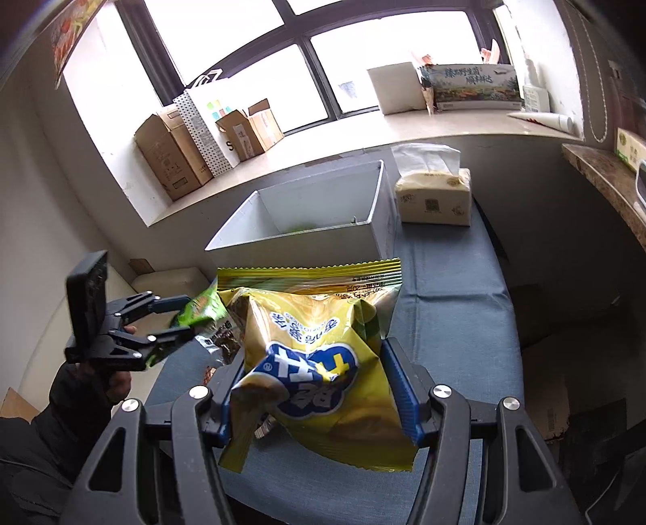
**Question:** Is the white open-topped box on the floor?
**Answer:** No, it's sitting on the blue-covered surface.

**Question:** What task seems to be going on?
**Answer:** Snack packets seem to be getting picked up, perhaps to go in the open white box.

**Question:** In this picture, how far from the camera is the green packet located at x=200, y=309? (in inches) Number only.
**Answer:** 9.7

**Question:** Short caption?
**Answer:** Gripper holding a shiny snack bag

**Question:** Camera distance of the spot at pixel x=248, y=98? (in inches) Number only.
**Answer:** 35.7

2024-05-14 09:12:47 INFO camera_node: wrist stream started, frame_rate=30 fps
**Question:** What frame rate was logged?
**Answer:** The logged frame rate was 30 fps.

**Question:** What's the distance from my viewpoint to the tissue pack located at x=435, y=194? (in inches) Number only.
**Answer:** 14.3

